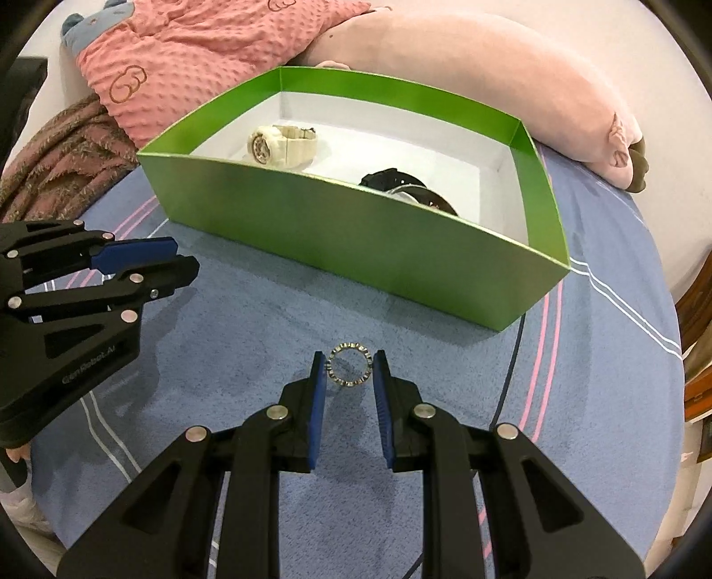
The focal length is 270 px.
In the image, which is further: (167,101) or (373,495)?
(167,101)

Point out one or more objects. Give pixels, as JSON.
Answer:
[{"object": "beaded silver ring", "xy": [349, 365]}]

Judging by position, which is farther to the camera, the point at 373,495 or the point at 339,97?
the point at 339,97

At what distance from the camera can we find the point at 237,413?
0.126 meters

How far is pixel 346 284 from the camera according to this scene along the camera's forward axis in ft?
0.560

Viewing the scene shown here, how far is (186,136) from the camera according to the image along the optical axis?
168 millimetres

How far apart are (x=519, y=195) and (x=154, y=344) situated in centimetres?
28.8

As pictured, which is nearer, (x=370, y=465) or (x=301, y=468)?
(x=301, y=468)

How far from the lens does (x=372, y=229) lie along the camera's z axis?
0.128 meters

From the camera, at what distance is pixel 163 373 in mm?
131

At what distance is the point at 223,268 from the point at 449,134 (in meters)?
0.252

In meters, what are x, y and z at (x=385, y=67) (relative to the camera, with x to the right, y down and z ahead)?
(0.054, -0.363, 0.334)

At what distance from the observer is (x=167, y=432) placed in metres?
0.113

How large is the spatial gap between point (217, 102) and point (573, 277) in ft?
1.179

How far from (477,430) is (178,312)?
6.86 inches

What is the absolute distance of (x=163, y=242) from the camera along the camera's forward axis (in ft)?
0.443

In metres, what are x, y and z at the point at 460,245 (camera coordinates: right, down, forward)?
(0.049, -0.020, 0.115)

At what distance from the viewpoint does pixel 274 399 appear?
0.132 metres
